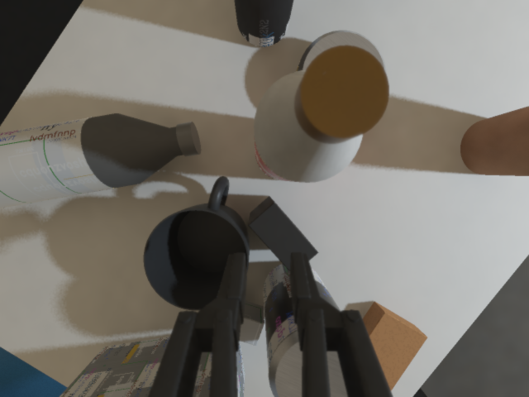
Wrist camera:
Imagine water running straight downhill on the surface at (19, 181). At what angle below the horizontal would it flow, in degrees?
29 deg
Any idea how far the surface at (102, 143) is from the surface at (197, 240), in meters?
0.126 meters
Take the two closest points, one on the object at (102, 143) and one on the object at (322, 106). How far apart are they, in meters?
0.052 meters
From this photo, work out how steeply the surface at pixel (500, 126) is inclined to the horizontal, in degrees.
87 deg
